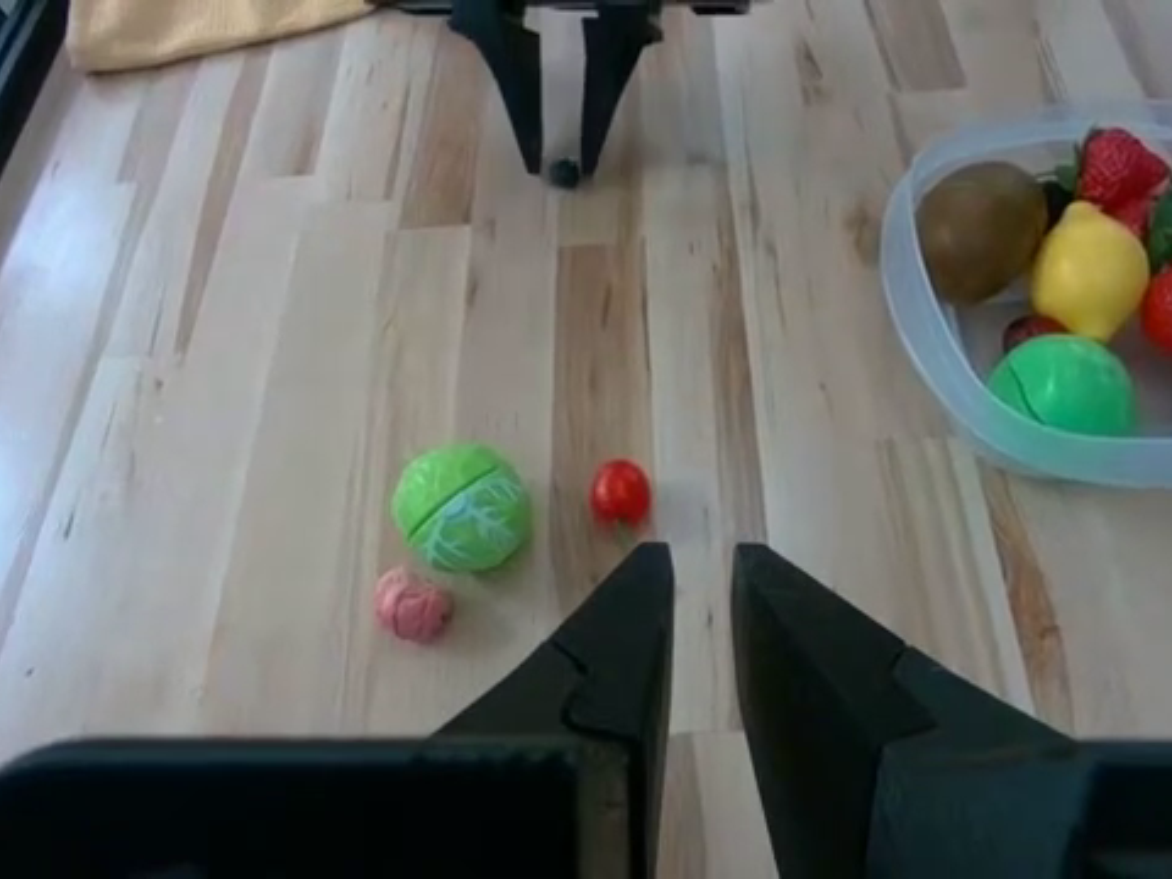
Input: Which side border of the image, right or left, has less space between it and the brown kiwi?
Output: right
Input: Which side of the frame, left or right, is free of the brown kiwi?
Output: left
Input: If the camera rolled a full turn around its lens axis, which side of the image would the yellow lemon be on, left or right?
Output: right
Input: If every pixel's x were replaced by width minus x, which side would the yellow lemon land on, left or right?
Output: left
